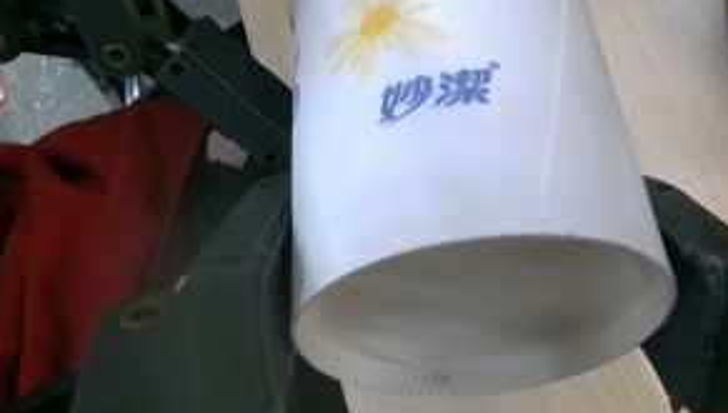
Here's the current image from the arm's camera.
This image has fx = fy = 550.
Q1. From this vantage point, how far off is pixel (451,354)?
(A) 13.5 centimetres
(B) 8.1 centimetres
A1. B

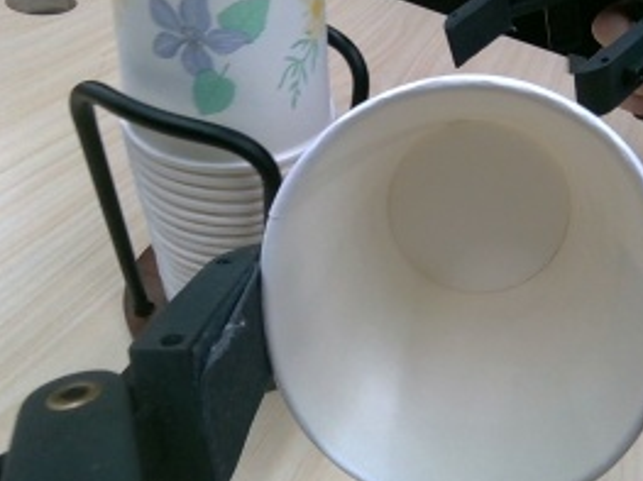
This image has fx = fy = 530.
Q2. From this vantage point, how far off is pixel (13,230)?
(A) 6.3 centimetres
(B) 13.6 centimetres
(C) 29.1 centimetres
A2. C

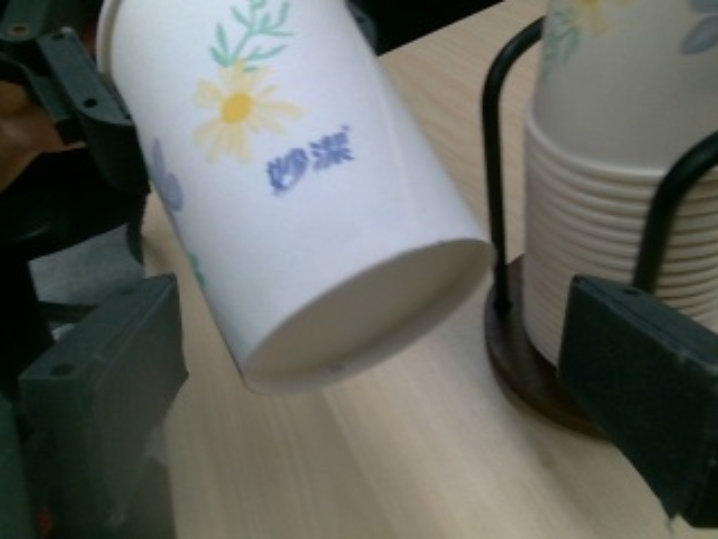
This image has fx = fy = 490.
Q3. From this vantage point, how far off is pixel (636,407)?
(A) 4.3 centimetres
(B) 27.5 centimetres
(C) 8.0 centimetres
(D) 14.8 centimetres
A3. C

